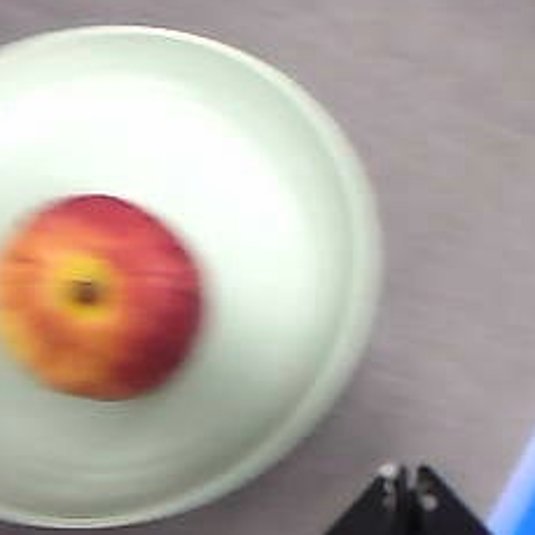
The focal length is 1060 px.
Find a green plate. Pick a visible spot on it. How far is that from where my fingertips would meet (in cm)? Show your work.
Where the fingertips would meet: pixel (406, 503), depth ≈ 13.3 cm
Green plate: pixel (262, 195), depth ≈ 42.0 cm
Ahead = object depth - fingertip depth = 42.0 - 13.3 = 28.7 cm
Right of the fingertips ≈ -5.7 cm
Down from the fingertips ≈ -6.4 cm
Straight-line distance = √(ahead² + right² + down²) = √(28.7² + (-5.7)² + (-6.4)²) = 30.0 cm
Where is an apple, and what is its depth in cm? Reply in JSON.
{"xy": [99, 295], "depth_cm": 35.0}
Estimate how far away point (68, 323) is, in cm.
35.0
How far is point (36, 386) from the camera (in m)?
0.399
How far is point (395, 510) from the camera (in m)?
0.116
